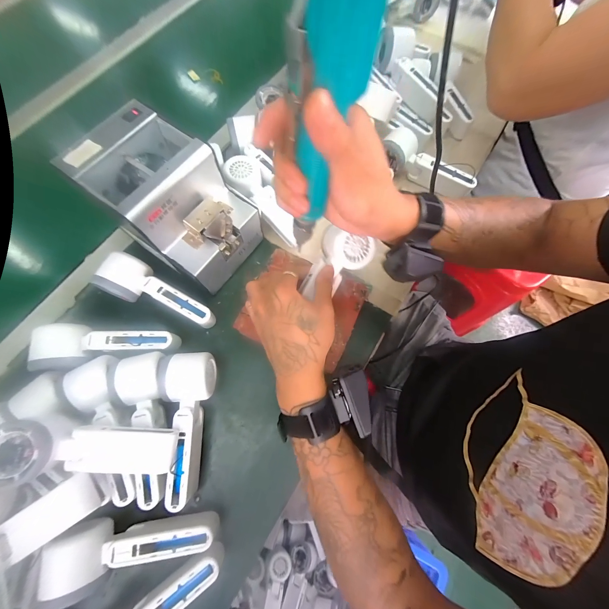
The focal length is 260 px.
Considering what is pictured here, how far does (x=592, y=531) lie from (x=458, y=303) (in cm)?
78.5

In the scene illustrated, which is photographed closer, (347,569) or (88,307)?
(347,569)

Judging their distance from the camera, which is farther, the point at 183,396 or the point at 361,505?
the point at 183,396

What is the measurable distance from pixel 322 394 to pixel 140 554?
0.800 feet

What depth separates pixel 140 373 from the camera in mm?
313

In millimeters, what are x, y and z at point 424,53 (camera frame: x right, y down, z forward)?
(224, -467, 483)

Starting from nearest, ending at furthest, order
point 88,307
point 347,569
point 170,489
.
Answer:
point 347,569, point 170,489, point 88,307

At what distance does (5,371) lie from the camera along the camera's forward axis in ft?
1.125

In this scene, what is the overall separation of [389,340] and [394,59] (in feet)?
1.615

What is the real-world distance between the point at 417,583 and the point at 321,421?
15.6 centimetres

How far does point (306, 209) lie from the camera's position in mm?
214

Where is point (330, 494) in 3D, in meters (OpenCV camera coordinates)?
(0.024, 0.172, 0.235)

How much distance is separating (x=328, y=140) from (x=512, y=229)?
0.832 ft

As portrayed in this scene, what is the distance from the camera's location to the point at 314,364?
10.10 inches

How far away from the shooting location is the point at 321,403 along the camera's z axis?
24.9 centimetres

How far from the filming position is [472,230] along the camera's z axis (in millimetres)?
282

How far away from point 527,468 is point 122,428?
38.1 centimetres

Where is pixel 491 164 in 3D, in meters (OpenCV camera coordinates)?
(0.380, -0.285, 0.529)

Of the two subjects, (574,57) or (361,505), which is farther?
(574,57)

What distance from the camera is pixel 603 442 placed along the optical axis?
0.175 m

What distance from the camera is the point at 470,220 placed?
0.278m

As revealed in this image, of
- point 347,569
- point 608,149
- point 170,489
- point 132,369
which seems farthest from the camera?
point 608,149

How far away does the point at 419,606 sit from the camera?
0.210m
